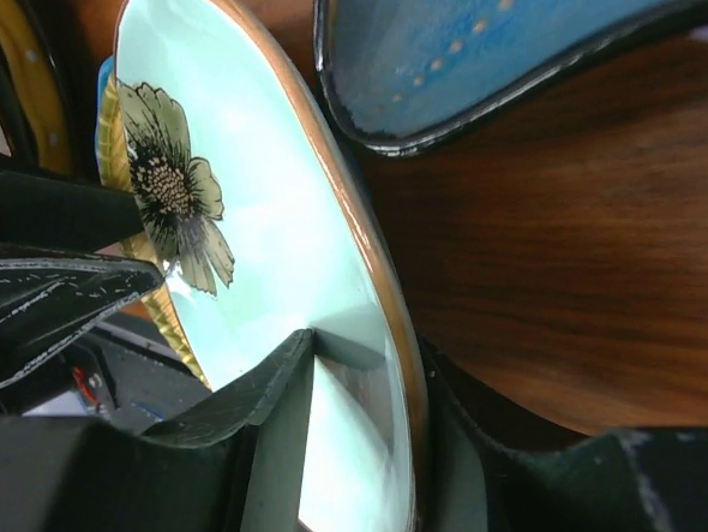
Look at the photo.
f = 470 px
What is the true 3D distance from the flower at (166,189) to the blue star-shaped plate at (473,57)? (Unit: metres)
0.166 metres
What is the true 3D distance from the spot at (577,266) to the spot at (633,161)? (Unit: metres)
0.034 metres
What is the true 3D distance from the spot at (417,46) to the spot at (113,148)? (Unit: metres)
0.199 metres
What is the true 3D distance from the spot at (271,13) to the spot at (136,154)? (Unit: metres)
0.090 metres
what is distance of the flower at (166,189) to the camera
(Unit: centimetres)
21.3 centimetres
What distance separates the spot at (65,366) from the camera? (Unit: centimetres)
50.2 centimetres
